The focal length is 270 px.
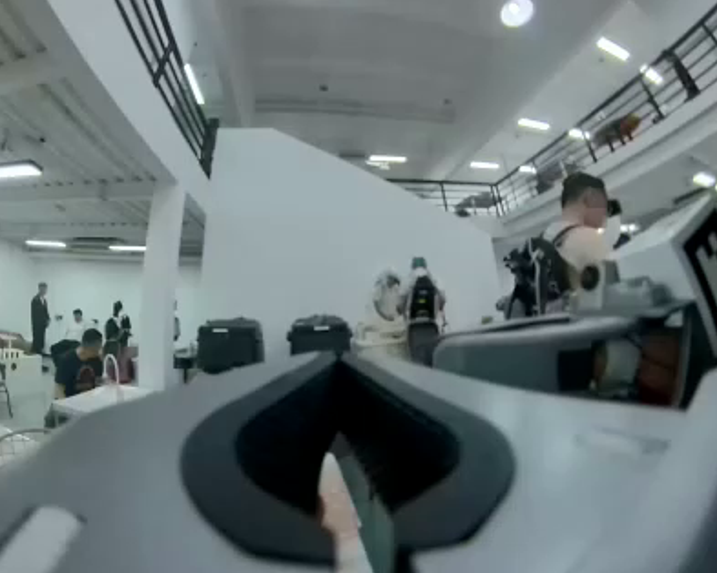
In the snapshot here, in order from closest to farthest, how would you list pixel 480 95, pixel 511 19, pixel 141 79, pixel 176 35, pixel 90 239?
1. pixel 141 79
2. pixel 176 35
3. pixel 511 19
4. pixel 90 239
5. pixel 480 95

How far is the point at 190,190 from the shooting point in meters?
2.448

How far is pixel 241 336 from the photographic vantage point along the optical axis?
2342mm

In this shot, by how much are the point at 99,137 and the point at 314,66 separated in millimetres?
4723

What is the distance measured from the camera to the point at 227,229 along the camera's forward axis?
121.56 inches

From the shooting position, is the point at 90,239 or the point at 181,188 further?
the point at 90,239

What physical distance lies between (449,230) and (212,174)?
3438 millimetres

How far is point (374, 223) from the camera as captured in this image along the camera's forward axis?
11.807ft

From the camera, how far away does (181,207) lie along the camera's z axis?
2.282m

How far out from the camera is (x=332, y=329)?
253.1 centimetres

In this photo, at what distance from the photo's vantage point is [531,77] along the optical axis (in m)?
4.750

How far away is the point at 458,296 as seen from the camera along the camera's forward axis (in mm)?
3813

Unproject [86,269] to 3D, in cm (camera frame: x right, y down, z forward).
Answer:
(-567.8, -1.6, 428.3)

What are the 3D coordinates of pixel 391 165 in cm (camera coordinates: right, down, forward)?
(116.4, -398.9, 852.6)

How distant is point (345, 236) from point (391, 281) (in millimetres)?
824

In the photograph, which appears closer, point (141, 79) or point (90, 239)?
point (141, 79)

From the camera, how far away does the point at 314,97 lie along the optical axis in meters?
5.441

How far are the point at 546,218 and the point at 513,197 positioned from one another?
63.84 inches

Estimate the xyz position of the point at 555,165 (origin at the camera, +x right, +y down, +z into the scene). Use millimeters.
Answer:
(4252, -2310, 4838)

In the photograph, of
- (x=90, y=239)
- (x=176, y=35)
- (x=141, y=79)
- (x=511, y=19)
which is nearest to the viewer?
(x=141, y=79)

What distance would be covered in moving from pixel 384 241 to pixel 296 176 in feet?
4.833

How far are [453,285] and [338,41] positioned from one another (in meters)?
4.946

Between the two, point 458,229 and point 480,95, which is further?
point 480,95
